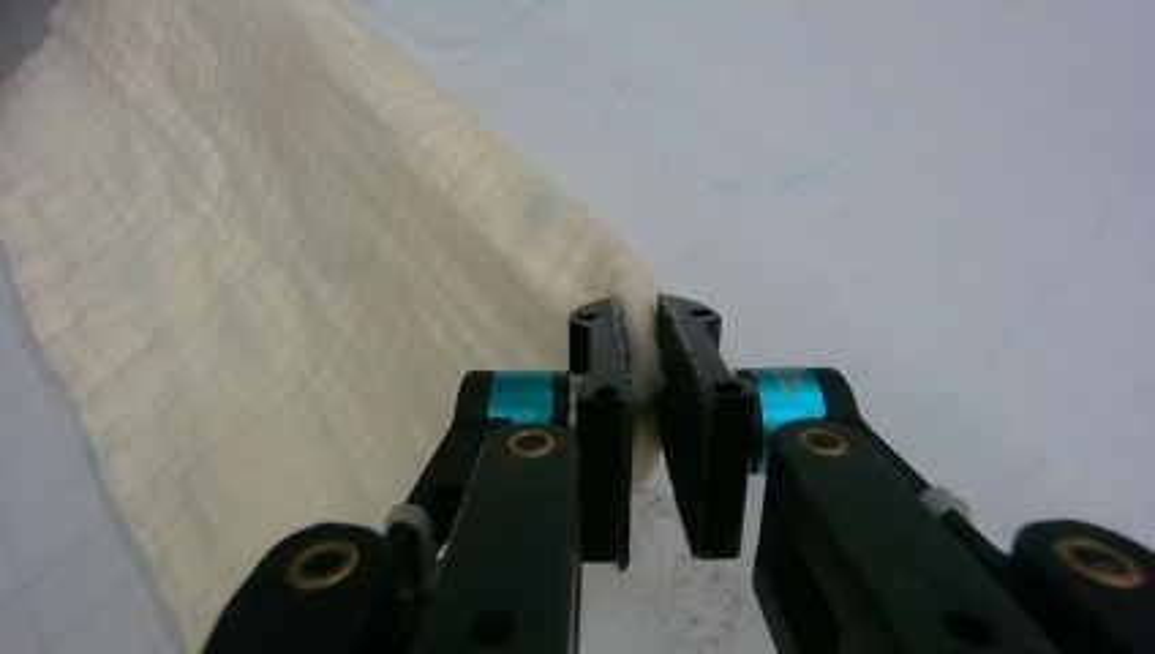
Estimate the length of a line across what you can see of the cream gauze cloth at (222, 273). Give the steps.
Real size: about 16.0 cm
Edges: (56, 366), (482, 129)
Size in pixels = sqrt((482 - 56)^2 + (366 - 129)^2) = 487 px
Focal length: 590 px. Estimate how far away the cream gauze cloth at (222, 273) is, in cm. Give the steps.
Depth = focal length * real size / size in pixels = 590 * 16.0 / 487 = 19.4 cm
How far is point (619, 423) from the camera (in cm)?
7.6
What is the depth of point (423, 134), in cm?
18.9
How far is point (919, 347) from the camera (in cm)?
16.2
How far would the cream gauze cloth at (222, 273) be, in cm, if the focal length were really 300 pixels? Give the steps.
Depth = focal length * real size / size in pixels = 300 * 16.0 / 487 = 9.9 cm
